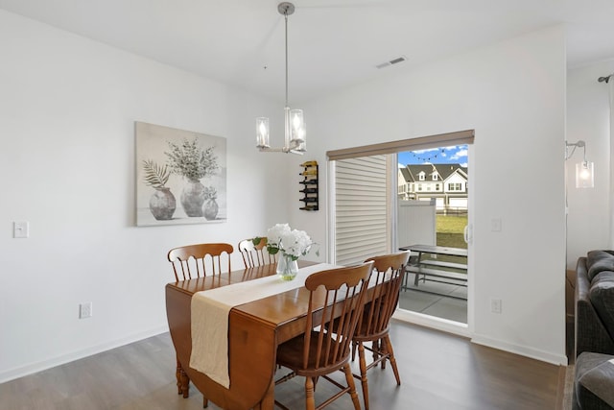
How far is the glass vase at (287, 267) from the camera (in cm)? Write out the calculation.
Endpoints: (287, 254), (287, 281)
Actual size: about 18.5 cm
Apparent size = 281 - 254 = 27 px
Focal length: about 320 px
Depth = focal length * actual size / apparent size = 320 * 18.5 / 27 = 219.3 cm
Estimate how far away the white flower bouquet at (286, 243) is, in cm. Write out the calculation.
Endpoints: (266, 241), (312, 241)
Actual size: about 30.6 cm
Apparent size = 312 - 266 = 46 px
Depth = focal length * actual size / apparent size = 320 * 30.6 / 46 = 212.9 cm
